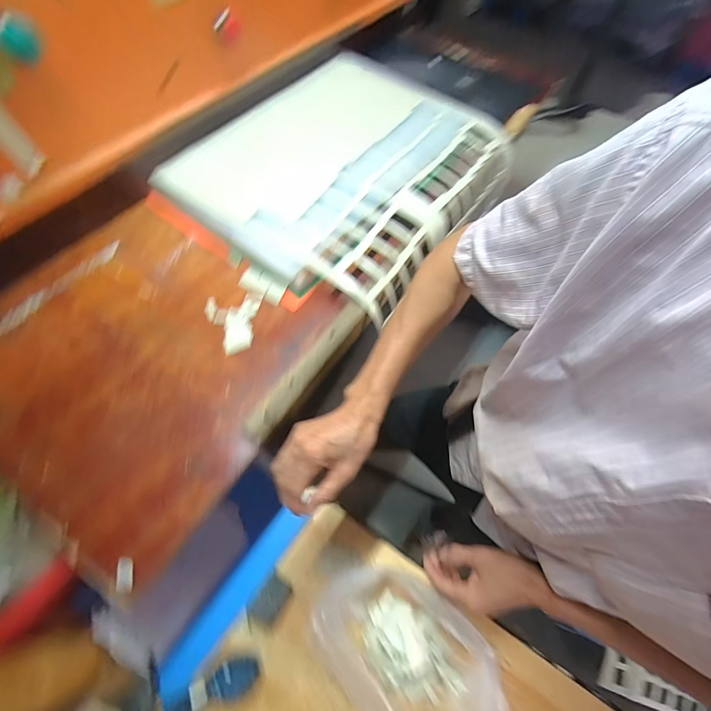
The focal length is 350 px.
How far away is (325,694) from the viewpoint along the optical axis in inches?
20.04

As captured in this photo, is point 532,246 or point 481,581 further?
point 481,581

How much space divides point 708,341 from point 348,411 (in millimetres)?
311

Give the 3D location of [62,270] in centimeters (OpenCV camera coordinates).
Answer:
(-52.6, -15.3, 62.9)

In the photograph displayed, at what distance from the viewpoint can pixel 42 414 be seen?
1.510 feet

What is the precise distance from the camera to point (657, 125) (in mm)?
207

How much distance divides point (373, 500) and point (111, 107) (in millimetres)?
1305

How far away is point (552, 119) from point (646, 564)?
1.511 metres

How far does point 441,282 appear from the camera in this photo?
42.0 centimetres

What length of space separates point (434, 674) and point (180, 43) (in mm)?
1109

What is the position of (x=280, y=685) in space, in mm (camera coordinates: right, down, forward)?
(-108, 480, 509)

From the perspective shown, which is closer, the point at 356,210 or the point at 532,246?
the point at 532,246

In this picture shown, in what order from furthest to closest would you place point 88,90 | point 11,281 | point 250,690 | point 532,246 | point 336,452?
point 88,90 > point 11,281 > point 250,690 > point 336,452 > point 532,246

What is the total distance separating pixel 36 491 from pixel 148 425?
13.4 centimetres

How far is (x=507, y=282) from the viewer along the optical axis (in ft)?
1.151

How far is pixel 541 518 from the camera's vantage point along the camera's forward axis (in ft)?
1.046

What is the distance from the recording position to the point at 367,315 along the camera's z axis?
55.9cm

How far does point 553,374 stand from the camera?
30.6 centimetres

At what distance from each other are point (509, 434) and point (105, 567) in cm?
47.2

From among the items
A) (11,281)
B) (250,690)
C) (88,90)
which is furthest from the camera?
(88,90)

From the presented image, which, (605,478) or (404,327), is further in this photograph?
(404,327)

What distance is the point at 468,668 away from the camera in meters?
0.522

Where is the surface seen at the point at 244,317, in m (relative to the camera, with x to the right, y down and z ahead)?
(-0.172, -0.060, 0.543)
